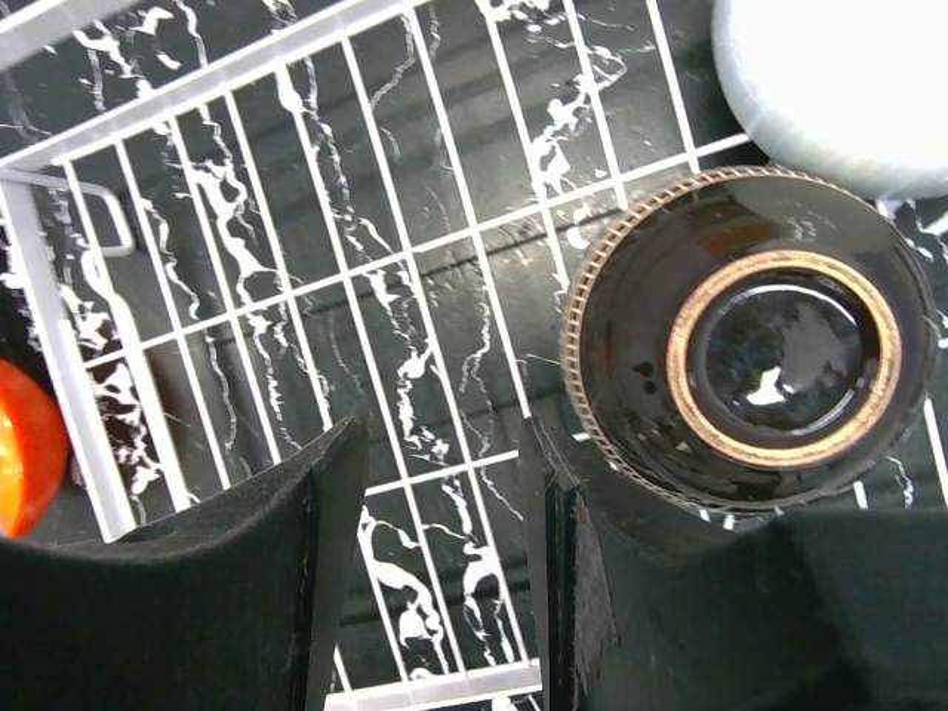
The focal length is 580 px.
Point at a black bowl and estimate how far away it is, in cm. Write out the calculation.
Location: (751, 336)
Edges: (712, 507), (787, 170)
Size in pixels = √((787 − 712)² + (507 − 170)²) = 345 px
True size ≈ 9.9 cm
Distance from the camera = focal length × true size ÷ size in pixels = 580 × 9.9 ÷ 345 = 16.6 cm
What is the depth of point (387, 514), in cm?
28.1
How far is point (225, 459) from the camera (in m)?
0.294
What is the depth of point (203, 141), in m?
0.277
